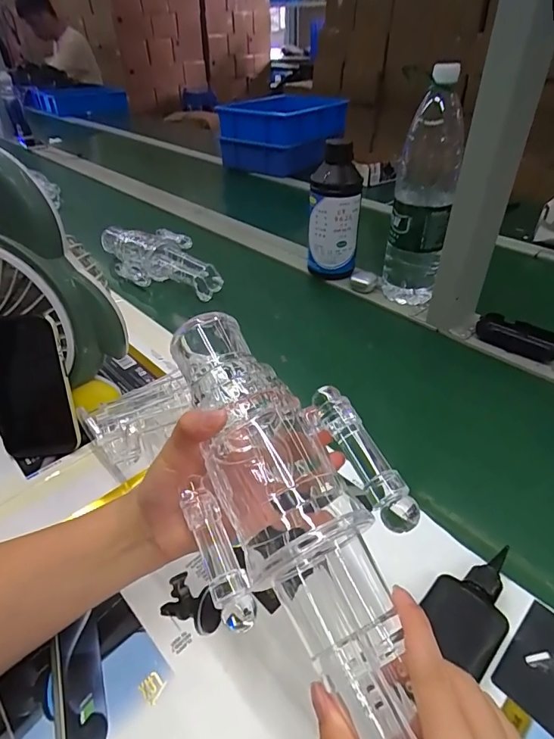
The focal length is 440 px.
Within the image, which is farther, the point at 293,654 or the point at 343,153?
the point at 343,153

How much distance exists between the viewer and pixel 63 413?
0.592 m

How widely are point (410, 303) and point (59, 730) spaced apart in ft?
2.220

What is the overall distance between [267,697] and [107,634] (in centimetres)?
13.2

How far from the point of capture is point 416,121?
0.583 m

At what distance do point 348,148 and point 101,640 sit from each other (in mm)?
678

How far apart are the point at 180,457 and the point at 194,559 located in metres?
0.150

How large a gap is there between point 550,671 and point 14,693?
1.247ft

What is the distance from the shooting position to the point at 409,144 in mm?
602

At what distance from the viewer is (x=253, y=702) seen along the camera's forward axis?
0.294m

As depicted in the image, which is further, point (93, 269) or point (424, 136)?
point (424, 136)

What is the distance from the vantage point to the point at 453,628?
32.6cm

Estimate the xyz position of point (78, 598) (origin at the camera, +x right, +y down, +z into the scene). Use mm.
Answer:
(-137, 158, 302)

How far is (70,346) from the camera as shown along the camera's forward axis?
472mm

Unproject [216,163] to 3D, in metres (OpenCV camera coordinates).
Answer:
(-0.222, -0.749, 1.599)

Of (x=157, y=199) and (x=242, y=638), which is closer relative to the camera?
(x=242, y=638)

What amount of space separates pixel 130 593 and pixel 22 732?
10.1 centimetres

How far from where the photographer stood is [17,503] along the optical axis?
0.430 m

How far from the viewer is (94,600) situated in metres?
0.307

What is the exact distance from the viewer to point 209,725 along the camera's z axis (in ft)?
0.937

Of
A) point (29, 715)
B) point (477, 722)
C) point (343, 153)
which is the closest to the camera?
point (477, 722)

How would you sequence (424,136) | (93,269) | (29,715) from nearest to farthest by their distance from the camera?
1. (29,715)
2. (93,269)
3. (424,136)

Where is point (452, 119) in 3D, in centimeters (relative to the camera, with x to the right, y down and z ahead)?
(23.2, -33.1, 58.1)
